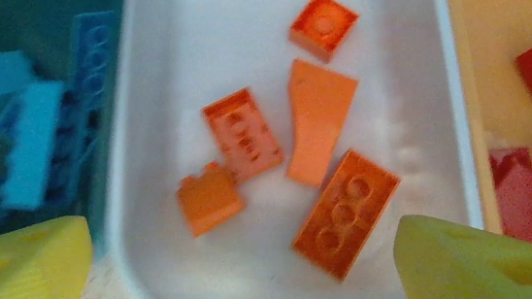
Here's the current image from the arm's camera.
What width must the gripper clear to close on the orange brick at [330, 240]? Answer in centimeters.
3.1

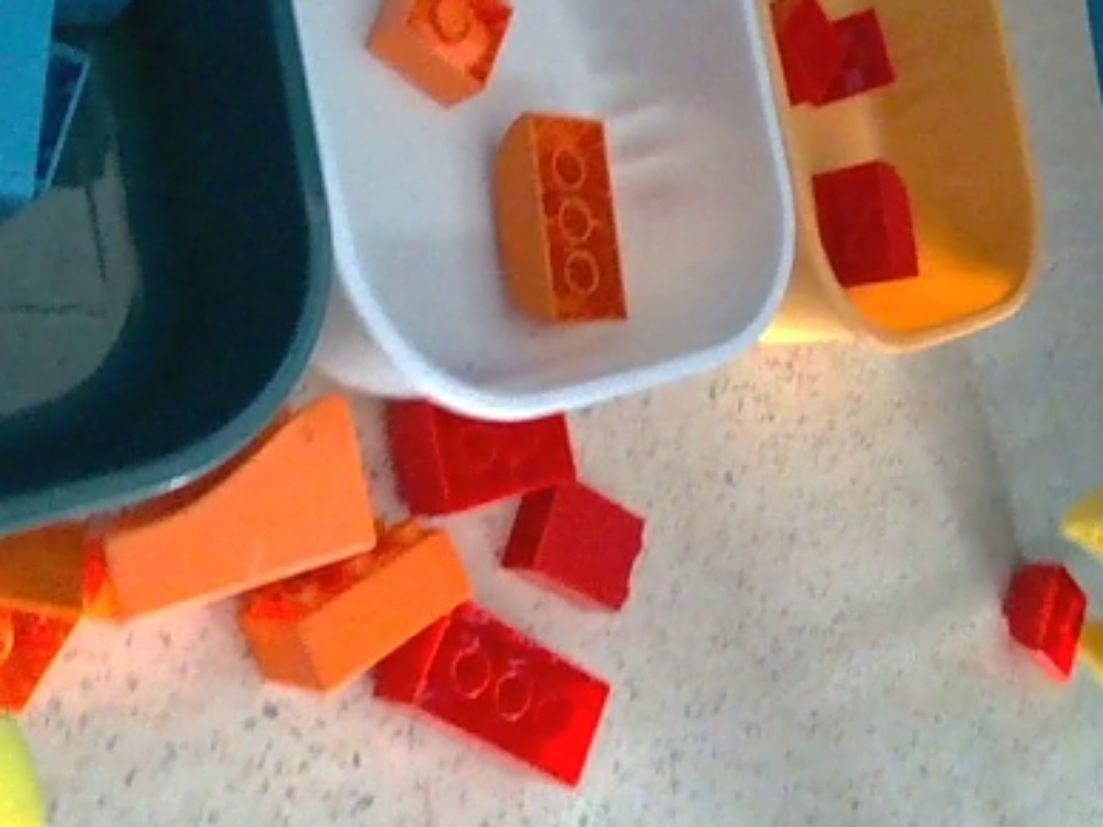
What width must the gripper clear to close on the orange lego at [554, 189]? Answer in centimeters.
3.7

